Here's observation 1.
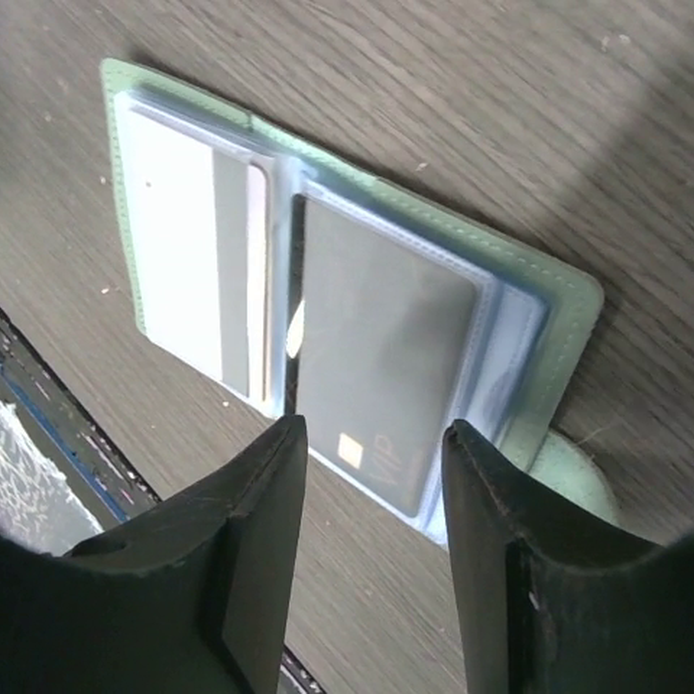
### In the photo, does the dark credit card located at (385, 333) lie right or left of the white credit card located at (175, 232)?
right

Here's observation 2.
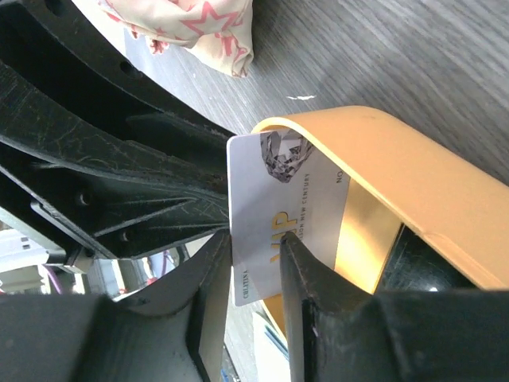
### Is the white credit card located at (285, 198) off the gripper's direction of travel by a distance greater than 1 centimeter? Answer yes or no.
yes

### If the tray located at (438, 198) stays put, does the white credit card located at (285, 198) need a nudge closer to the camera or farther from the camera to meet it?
closer

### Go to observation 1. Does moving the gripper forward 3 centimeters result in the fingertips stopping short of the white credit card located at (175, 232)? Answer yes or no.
yes

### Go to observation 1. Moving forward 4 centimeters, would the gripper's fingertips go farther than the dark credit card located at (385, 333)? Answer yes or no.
yes

